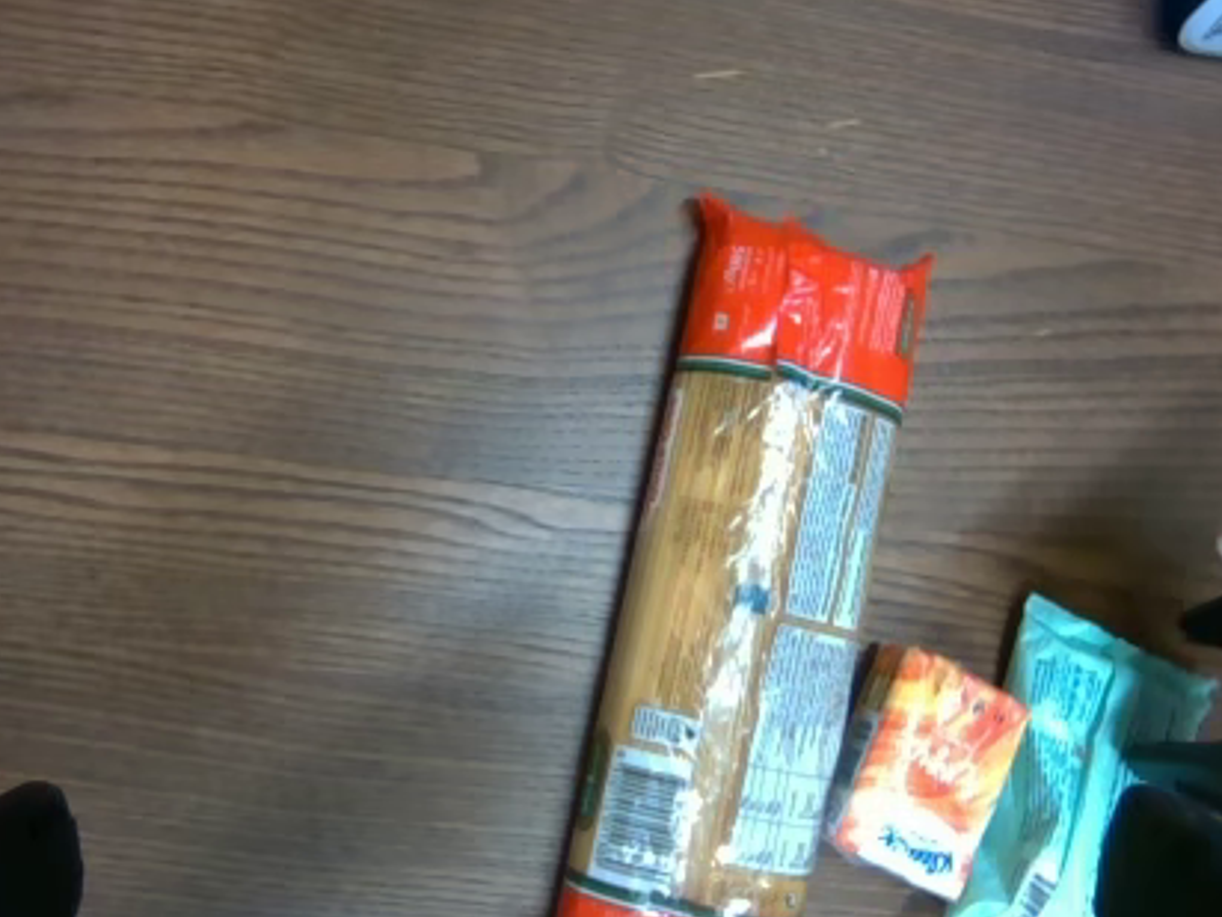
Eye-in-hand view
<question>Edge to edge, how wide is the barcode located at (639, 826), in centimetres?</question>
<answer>2.5 centimetres.</answer>
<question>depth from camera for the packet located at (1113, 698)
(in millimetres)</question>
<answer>350 millimetres.</answer>
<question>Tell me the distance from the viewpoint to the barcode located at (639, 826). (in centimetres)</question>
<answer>31.6 centimetres.</answer>
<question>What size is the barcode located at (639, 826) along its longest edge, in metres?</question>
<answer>0.041 metres.</answer>
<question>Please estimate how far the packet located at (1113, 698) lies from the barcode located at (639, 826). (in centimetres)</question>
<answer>18.2 centimetres.</answer>
